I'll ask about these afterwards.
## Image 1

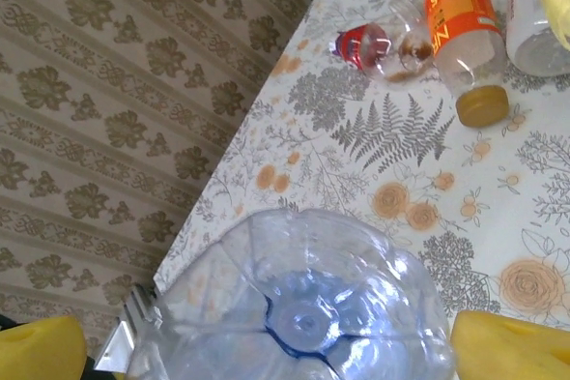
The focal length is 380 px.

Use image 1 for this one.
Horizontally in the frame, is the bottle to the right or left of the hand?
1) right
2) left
1
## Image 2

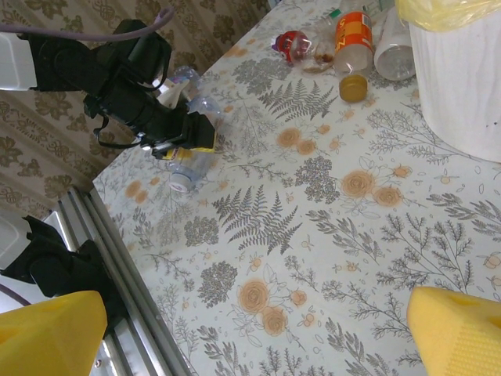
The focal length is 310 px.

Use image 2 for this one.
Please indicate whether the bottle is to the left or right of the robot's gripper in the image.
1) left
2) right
2
